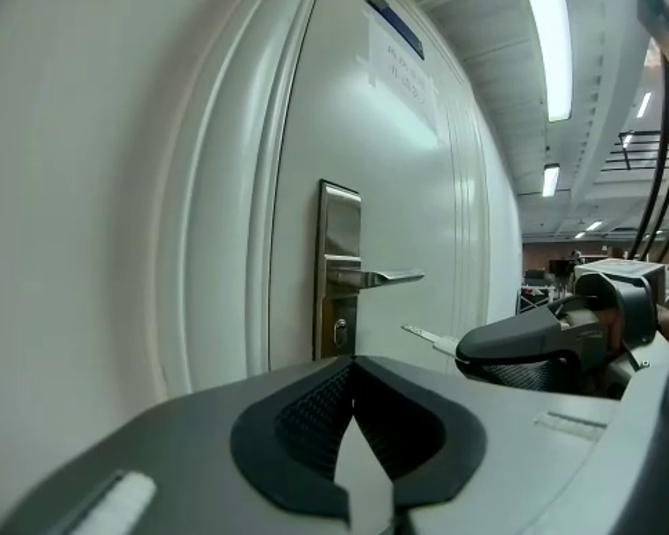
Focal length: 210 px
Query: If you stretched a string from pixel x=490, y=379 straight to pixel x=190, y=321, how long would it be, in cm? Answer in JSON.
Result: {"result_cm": 24.6}
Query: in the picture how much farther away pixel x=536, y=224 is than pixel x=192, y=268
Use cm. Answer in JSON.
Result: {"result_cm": 272.6}
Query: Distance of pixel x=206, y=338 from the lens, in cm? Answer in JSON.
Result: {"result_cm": 17.4}
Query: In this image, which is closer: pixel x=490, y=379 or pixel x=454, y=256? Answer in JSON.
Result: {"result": "pixel x=490, y=379"}
